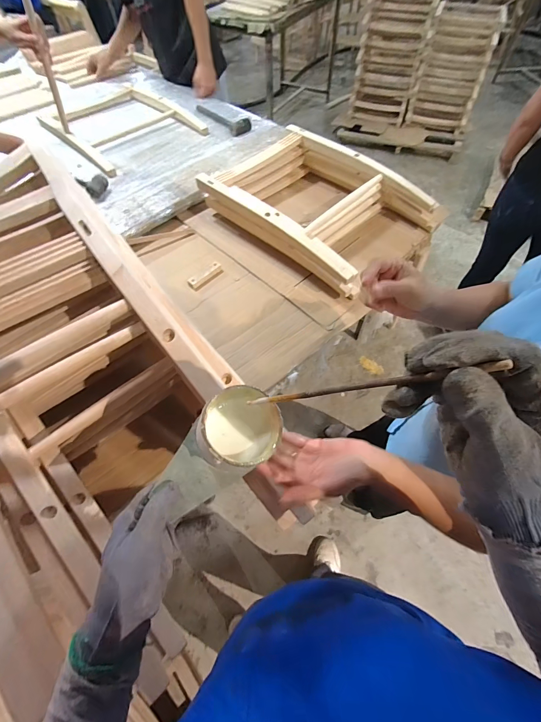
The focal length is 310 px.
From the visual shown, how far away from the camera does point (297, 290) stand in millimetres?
925

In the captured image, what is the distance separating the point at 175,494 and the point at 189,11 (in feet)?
6.367

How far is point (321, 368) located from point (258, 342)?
185 millimetres

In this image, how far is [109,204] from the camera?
105.5 centimetres

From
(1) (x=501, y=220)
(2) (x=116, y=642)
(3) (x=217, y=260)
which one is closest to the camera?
(2) (x=116, y=642)

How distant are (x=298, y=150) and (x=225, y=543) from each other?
1.513 metres

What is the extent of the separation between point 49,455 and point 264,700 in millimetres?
511

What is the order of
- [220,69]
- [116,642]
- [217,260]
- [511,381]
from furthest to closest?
[220,69] > [217,260] > [116,642] > [511,381]

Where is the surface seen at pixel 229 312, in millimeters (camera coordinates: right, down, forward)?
(-112, -135, 871)

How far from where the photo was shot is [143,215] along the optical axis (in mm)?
1022

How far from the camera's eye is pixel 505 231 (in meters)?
1.104

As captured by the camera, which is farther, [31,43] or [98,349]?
[31,43]

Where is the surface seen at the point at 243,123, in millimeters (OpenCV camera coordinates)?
(-109, -977, 1296)

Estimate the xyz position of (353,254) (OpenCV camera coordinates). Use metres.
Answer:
(0.271, -0.347, 1.031)

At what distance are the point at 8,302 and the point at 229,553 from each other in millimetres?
1109

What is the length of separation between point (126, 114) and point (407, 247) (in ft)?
4.386

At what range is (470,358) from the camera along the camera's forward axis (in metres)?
0.152

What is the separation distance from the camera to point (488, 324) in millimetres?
442

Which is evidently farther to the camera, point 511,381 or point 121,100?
point 121,100

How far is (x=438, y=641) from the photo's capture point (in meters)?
0.253

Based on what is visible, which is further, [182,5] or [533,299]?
[182,5]

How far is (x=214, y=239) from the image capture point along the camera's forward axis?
1.055 m

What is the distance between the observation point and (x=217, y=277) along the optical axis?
95.8 cm
